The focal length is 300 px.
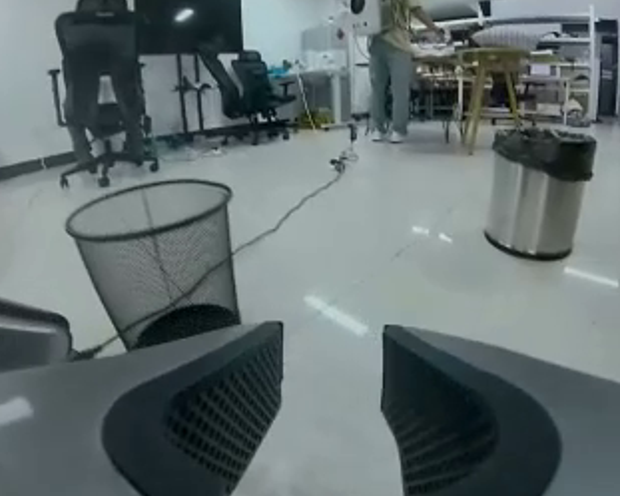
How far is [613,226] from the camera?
2.356 feet

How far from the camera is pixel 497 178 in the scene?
2.280 feet

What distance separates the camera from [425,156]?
5.831ft

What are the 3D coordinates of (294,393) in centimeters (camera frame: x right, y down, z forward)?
(-2.5, 21.3, 43.3)

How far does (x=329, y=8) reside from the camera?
13.013 feet

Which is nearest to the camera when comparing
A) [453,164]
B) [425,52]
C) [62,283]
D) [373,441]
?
[373,441]

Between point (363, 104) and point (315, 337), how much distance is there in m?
5.076

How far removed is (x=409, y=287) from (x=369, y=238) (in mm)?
250

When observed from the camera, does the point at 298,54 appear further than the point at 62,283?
Yes

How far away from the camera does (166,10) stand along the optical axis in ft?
7.577

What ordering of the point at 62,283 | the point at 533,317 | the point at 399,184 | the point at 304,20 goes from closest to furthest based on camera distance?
the point at 533,317, the point at 62,283, the point at 399,184, the point at 304,20

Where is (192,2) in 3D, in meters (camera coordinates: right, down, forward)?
(-1.327, -2.522, 2.430)

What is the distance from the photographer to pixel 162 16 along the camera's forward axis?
91.19 inches

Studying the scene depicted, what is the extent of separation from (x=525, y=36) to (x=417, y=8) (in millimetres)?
1057

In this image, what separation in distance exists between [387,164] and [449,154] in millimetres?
539

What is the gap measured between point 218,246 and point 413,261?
0.491 meters

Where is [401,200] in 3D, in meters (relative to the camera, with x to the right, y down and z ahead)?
(0.350, -0.177, 1.097)

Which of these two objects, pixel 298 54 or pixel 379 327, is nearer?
pixel 379 327

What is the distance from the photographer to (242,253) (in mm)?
813

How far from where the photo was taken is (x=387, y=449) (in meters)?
0.344

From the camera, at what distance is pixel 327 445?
35.9 cm

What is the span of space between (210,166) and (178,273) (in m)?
1.699

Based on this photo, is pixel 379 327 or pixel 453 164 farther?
pixel 453 164
